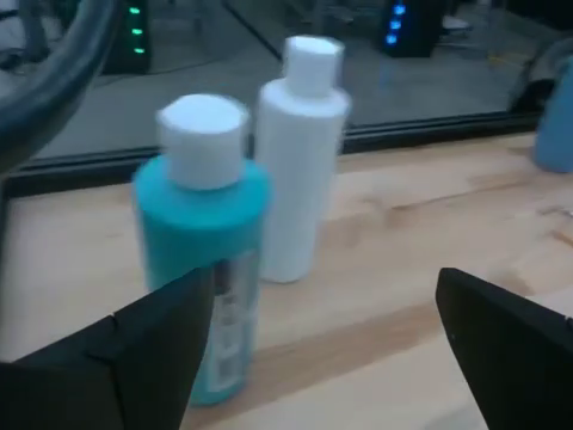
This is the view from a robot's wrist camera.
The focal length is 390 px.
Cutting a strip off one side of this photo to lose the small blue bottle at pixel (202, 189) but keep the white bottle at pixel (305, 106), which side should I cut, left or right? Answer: left
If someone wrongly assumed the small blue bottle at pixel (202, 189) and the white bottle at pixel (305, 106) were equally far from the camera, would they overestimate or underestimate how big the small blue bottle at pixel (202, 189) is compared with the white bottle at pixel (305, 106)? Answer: overestimate
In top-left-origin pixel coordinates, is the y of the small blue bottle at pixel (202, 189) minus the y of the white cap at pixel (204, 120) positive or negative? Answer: positive
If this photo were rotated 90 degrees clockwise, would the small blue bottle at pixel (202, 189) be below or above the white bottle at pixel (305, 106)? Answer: above
